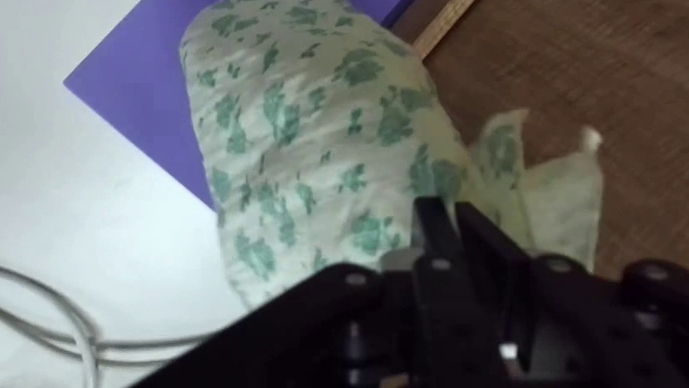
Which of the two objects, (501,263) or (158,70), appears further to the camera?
(158,70)

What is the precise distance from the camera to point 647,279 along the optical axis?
121 mm

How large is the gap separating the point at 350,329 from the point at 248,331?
0.021 metres

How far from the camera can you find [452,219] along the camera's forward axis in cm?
15.8

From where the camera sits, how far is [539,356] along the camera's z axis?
0.360 feet

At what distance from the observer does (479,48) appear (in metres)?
0.382

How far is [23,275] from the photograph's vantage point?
47.8 centimetres

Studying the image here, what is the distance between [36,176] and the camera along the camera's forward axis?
447 millimetres

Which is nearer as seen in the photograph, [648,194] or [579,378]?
[579,378]

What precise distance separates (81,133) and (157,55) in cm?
8.0

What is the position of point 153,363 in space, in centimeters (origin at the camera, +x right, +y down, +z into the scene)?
(-16.4, 14.5, 52.6)

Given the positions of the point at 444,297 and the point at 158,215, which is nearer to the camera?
the point at 444,297

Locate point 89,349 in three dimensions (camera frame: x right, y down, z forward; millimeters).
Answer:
(-208, 126, 501)

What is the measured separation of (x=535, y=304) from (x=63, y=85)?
1.306 feet

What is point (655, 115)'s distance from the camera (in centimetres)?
28.5

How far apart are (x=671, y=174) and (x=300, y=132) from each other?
0.176 meters

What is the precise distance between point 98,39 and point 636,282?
39.2 centimetres

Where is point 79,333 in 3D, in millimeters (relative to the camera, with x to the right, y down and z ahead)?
(-214, 112, 496)

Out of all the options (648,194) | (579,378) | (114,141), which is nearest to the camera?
(579,378)

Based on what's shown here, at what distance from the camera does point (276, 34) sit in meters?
0.230

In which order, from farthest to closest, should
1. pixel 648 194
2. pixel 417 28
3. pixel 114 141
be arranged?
1. pixel 114 141
2. pixel 417 28
3. pixel 648 194

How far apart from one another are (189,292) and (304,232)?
0.357 metres

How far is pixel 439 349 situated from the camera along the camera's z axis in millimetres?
94
